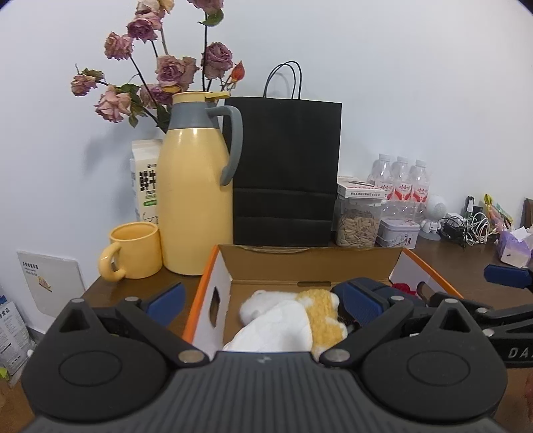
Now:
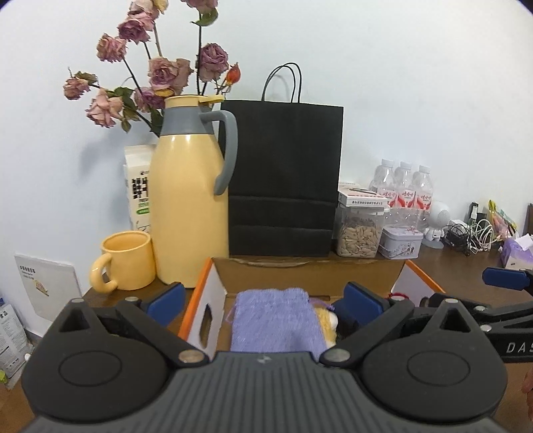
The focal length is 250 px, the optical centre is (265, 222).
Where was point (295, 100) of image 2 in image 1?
[295, 97]
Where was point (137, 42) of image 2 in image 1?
[144, 41]
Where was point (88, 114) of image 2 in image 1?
[97, 109]
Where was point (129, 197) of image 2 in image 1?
[136, 189]
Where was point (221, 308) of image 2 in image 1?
[227, 293]
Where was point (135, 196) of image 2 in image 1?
[142, 188]
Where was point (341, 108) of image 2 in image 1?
[340, 104]
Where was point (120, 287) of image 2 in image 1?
[128, 276]
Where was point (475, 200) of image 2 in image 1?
[471, 194]
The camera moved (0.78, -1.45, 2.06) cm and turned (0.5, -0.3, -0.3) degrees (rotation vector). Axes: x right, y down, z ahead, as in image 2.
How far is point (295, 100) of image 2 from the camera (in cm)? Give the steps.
In image 1: (295, 97)
Lens distortion: too large to triangulate
Estimated depth ≈ 54.8 cm
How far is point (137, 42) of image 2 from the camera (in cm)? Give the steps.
In image 1: (144, 41)
Lens distortion: too large to triangulate
Estimated depth ≈ 30.3 cm
